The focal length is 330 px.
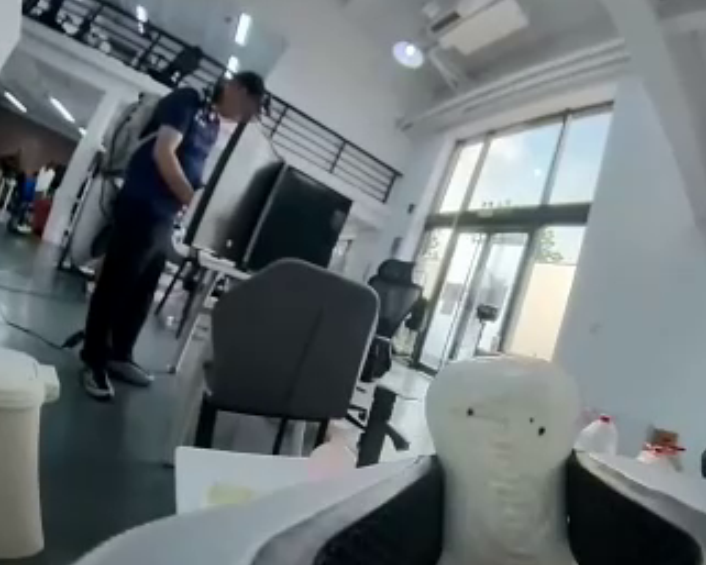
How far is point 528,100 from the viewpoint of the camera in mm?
4070

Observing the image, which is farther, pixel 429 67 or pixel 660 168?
pixel 429 67

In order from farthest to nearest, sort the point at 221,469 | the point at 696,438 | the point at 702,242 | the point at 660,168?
the point at 660,168 → the point at 702,242 → the point at 696,438 → the point at 221,469

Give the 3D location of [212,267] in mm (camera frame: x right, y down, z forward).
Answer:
(-460, -50, 1149)

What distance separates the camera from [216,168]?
1.051 metres

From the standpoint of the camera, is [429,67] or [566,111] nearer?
[566,111]

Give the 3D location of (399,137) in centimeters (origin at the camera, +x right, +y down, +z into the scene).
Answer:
(79.9, -297.8, 662.3)

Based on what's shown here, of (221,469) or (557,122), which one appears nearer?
(221,469)

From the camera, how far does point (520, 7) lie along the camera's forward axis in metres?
3.360

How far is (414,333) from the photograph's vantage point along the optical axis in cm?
502.2

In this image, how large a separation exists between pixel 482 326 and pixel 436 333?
6.367 ft

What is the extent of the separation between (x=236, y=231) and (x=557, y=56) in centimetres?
495.4

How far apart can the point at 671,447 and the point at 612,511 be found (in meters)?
2.584

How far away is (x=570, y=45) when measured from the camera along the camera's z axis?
3439 mm

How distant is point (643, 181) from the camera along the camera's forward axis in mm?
2374

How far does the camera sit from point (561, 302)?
3086 mm

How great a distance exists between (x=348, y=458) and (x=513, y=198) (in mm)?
4594

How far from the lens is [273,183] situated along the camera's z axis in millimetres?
1457

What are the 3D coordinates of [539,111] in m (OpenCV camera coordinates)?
(2.587, -2.676, 4.133)

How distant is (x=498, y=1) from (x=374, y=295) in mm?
4791

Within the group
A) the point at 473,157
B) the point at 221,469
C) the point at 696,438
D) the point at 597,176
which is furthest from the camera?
the point at 473,157

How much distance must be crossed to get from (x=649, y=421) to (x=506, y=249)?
2.791 m

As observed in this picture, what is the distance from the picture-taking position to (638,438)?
182.8 cm
